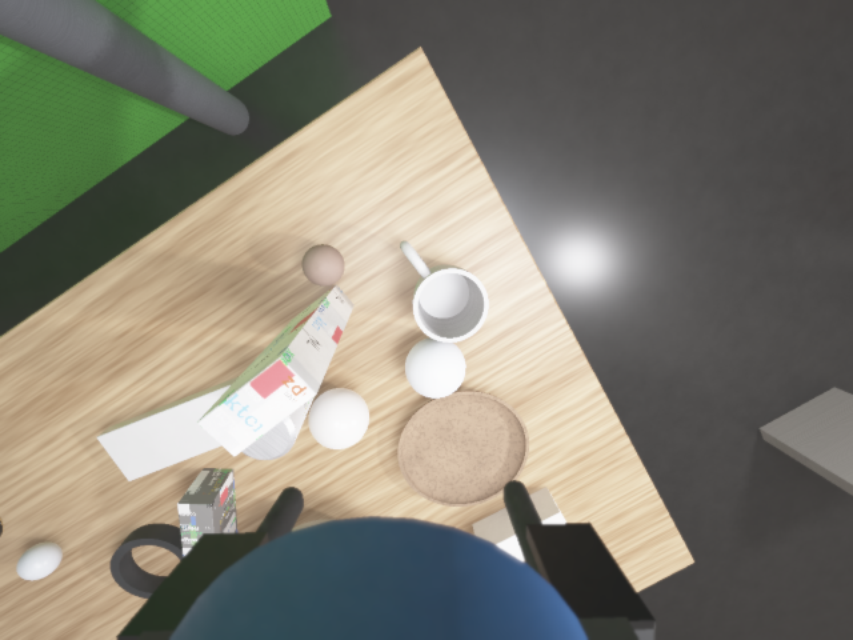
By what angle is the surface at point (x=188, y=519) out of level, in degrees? 0
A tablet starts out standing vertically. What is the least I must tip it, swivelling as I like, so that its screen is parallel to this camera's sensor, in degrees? 73
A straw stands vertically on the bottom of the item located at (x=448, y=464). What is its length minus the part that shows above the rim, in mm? 12
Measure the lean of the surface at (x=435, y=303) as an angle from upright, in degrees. 90
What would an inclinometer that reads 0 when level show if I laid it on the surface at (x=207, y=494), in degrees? 90
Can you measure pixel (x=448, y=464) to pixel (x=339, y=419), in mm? 173
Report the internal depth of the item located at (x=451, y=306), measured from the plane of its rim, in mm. 60
